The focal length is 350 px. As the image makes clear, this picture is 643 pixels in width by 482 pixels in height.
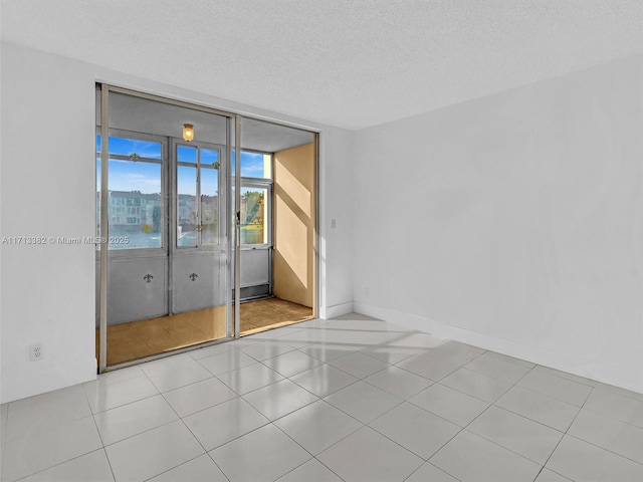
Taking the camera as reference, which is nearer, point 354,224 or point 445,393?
point 445,393

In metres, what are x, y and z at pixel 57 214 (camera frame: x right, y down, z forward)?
(-2.03, -0.21, 2.72)

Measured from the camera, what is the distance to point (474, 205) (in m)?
3.68

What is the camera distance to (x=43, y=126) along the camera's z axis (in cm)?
265

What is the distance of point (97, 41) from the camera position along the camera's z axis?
2.48 meters

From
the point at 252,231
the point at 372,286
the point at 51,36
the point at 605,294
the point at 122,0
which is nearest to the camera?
the point at 122,0

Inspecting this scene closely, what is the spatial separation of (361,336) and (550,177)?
8.02 ft

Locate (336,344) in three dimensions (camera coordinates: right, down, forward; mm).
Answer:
(155, 1105, 3756)

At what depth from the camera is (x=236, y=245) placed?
3.88 m

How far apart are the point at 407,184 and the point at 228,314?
2.59 meters

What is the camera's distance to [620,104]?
2.77 meters

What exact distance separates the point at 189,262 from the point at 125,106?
1524mm

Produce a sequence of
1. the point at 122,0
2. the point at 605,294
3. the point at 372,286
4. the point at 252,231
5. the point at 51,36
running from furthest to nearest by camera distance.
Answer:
the point at 252,231, the point at 372,286, the point at 605,294, the point at 51,36, the point at 122,0

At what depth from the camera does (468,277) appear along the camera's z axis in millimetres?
3752

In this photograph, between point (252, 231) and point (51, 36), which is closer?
point (51, 36)

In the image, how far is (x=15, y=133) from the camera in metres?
2.53

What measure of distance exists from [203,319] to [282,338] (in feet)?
2.90

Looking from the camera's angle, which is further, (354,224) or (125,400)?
(354,224)

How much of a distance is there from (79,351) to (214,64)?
99.9 inches

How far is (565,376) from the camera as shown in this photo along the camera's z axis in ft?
9.89

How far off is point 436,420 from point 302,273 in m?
3.40

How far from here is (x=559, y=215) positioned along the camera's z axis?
3.09m

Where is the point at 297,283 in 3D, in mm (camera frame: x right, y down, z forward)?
(-375, 678, 5617)
